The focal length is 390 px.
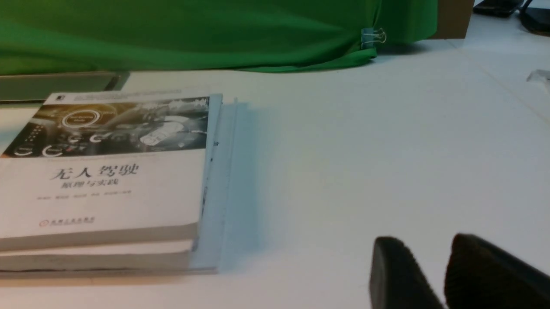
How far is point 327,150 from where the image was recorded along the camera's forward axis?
372 mm

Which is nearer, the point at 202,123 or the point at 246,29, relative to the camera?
the point at 202,123

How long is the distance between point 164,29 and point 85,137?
0.233 metres

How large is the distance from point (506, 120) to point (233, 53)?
1.108ft

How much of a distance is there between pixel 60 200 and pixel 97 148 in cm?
6.4

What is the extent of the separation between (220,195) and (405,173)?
0.158 meters

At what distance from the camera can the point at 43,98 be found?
0.464 m

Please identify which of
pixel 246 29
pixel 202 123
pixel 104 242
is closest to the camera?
pixel 104 242

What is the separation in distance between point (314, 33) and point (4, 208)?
40.4 centimetres

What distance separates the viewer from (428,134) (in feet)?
1.255

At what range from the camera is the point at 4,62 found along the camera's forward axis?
1.704 feet

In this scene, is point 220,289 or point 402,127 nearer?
point 220,289

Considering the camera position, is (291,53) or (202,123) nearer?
(202,123)

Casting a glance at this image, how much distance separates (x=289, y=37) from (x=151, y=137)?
274mm

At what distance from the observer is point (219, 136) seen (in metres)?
0.379

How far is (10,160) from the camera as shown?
0.313m

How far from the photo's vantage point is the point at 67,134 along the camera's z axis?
34.1cm

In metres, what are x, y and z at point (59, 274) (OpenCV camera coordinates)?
(-0.140, 0.078, 0.259)

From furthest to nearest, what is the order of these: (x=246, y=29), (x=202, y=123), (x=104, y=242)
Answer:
(x=246, y=29) → (x=202, y=123) → (x=104, y=242)

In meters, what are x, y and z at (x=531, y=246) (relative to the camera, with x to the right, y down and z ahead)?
(0.173, 0.062, 0.262)

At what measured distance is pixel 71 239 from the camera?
240 millimetres

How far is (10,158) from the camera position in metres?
0.316

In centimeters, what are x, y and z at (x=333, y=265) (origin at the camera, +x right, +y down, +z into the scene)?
(3.9, 7.4, 25.9)
